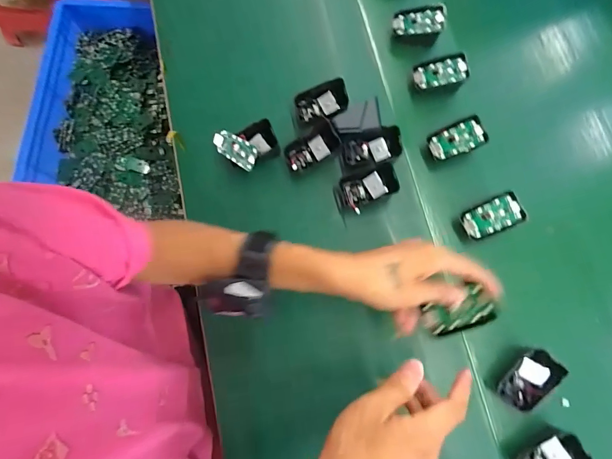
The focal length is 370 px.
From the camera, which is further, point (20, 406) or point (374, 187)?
point (374, 187)

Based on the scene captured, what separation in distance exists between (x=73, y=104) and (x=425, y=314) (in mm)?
886

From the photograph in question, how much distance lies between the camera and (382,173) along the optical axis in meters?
0.446

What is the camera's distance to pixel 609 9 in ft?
2.149

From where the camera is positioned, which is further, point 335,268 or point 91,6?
point 91,6

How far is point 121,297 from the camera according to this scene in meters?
0.406

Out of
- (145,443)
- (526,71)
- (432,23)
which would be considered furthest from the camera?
(526,71)

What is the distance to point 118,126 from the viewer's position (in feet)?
2.839

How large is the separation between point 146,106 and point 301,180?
0.581m

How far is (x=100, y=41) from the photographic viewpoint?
0.892 m

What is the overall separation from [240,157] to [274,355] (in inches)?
9.54

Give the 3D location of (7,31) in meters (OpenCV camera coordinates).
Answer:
(-1.026, -0.681, 1.279)

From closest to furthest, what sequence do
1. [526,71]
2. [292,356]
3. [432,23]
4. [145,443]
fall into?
[145,443], [292,356], [432,23], [526,71]

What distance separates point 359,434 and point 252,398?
0.182 metres

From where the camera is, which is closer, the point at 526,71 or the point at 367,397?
the point at 367,397

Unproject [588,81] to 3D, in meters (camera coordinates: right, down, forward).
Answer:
(0.583, -0.304, 0.755)

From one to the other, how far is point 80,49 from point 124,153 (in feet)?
0.906

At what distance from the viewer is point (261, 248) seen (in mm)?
363

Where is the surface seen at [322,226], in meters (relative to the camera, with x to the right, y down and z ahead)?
(0.024, -0.005, 0.524)

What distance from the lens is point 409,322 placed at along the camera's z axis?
1.241 feet

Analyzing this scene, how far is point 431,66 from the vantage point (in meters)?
0.500

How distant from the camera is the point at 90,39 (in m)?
0.890

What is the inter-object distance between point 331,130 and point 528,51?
584mm
